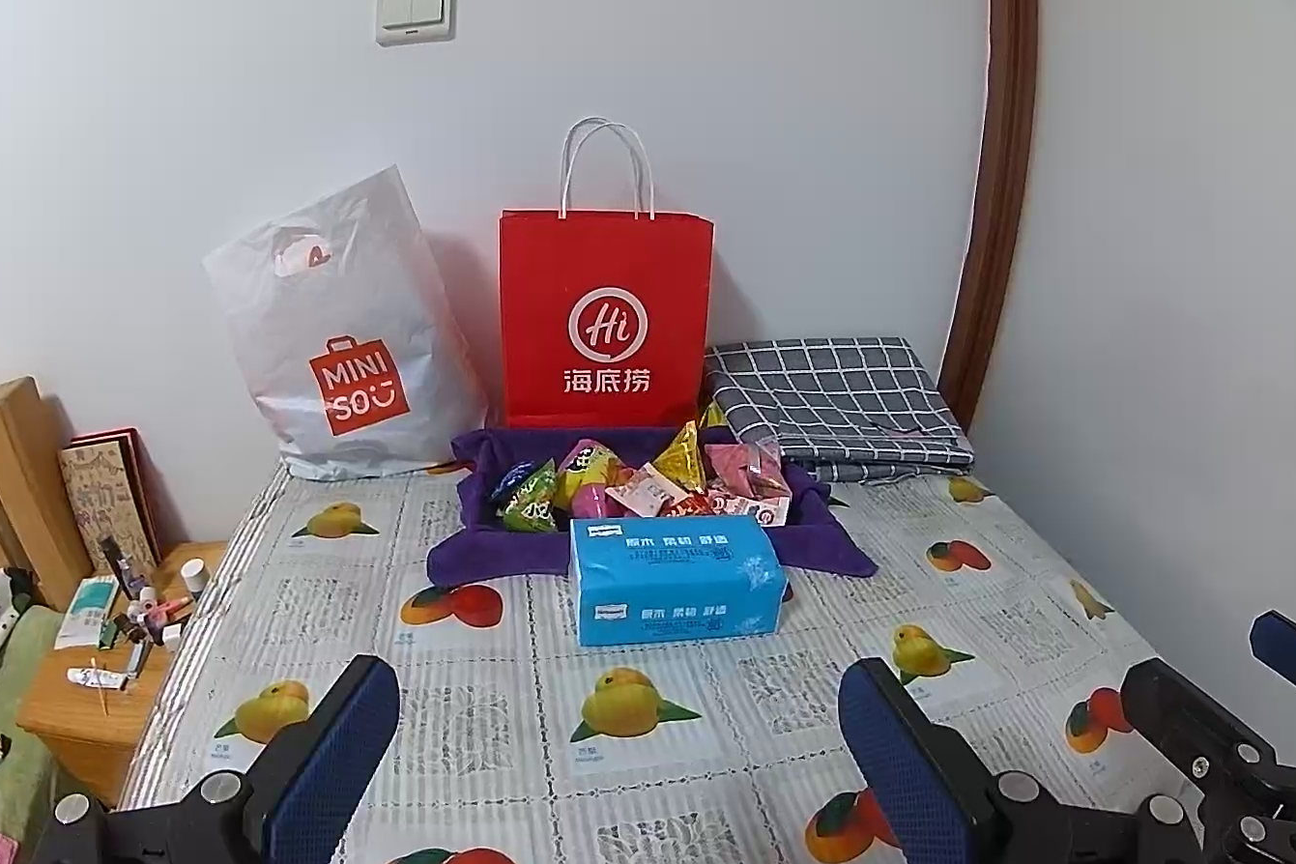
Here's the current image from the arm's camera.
Input: Suppose another picture is butted against this photo's left edge. Is the white Miniso bag at (347,341) nearer that shared border than the opposite edge?
Output: yes
Input: Trimming one side off the image so that the grey checked cloth at (857,411) is cut out, which side goes, the left or right?
Output: right
Input: Would a photo of the grey checked cloth at (857,411) taken from the same distance as one of the blue tissue pack show it larger?
Output: yes
